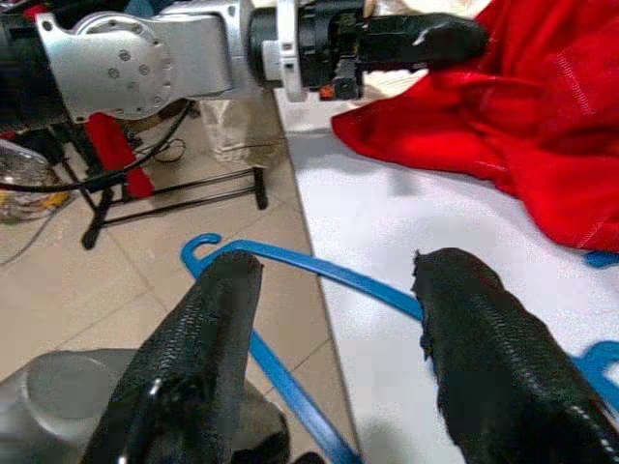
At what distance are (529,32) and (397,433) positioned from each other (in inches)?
8.24

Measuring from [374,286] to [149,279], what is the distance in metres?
1.19

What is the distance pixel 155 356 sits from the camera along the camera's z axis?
61 mm

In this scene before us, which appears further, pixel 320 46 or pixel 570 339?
pixel 320 46

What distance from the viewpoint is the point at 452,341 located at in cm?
7.5

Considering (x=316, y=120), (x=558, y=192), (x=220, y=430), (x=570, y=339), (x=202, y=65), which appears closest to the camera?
(x=220, y=430)

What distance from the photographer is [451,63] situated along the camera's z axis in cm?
22.7

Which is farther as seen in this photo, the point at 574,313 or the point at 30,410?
the point at 30,410

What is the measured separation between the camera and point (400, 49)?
0.729 ft

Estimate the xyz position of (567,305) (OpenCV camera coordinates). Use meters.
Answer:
(0.108, 0.032, 0.159)

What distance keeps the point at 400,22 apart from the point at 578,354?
0.620 feet

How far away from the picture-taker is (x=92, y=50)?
0.658 ft

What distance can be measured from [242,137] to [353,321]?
36.6 centimetres

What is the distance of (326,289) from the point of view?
0.627 feet

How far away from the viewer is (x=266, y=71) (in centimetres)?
23.6

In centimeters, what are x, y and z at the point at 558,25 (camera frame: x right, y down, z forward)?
(12.8, -10.4, 19.4)

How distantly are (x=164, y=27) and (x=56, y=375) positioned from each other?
0.24 meters

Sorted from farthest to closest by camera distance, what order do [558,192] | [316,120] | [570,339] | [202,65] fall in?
[316,120] → [202,65] → [558,192] → [570,339]

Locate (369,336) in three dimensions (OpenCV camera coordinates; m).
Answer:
(0.027, 0.047, 0.167)

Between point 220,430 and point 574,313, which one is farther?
point 574,313

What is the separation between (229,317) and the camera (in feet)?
0.24

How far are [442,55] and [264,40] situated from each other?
10.5 centimetres

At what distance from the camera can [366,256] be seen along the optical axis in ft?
0.66
